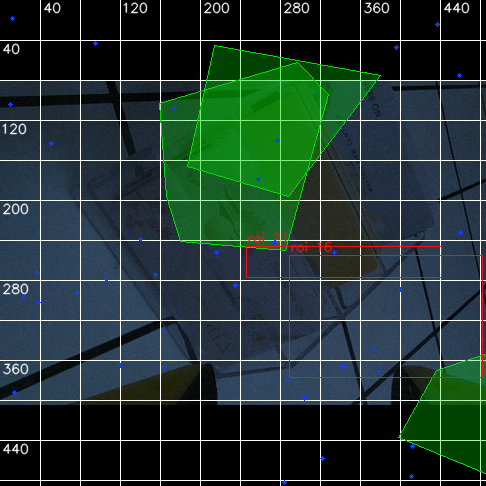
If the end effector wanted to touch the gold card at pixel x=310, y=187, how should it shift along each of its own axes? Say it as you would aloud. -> zero centimetres right, two centimetres up and nine centimetres forward
